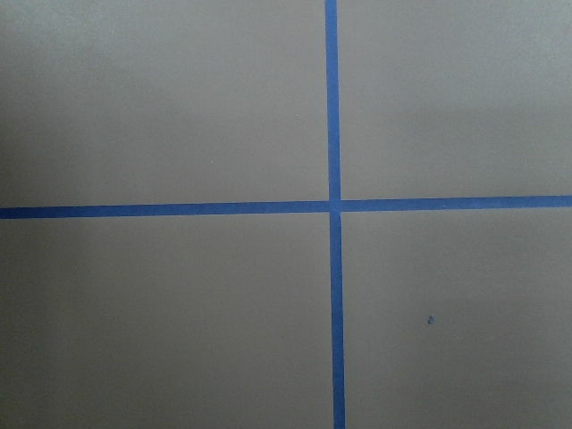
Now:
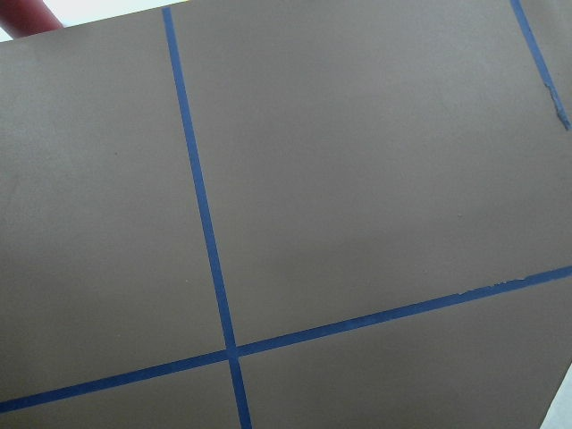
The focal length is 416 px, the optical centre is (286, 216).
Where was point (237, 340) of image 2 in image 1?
[343, 193]
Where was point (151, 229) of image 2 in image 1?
[265, 46]
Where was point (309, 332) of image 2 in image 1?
[426, 201]
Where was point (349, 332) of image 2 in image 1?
[472, 211]
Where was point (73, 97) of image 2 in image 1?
out of view
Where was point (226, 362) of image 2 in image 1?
[326, 214]
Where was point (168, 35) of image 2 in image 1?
out of view
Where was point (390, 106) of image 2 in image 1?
out of view
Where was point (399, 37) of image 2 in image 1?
out of view
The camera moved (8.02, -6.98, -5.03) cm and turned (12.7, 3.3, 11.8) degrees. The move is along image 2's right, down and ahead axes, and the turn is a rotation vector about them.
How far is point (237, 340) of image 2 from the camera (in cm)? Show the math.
In image 1: (343, 193)
Lens distortion: small
Without the rotation = (343, 193) rotated by (-12.7, -3.3, -11.8) degrees = (323, 276)
Disparity in x = 323 - 237 = 86 px
Pixels from centre = 323 - 286 = 37 px
Depth = (focal length * move right - pixels from centre * move ahead) / disparity = (416 * 8.02 - 37 * (-5.03)) / 86 = (3336.32 - (-186.11)) / 86 = 3522.43 / 86 = 41.0 cm
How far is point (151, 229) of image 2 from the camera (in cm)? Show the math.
In image 1: (265, 46)
Lens distortion: small
Without the rotation = (265, 46) rotated by (-12.7, -3.3, -11.8) degrees = (220, 155)
Disparity in y = 155 - 229 = -74 px
Pixels from centre = 155 - 216 = -61 px
Depth = (focal length * move down - pixels from centre * move ahead) / disparity = (416 * (-6.98) - (-61) * (-5.03)) / (-74) = (-2903.68 - 306.83) / (-74) = -3210.51 / (-74) = 43.4 cm
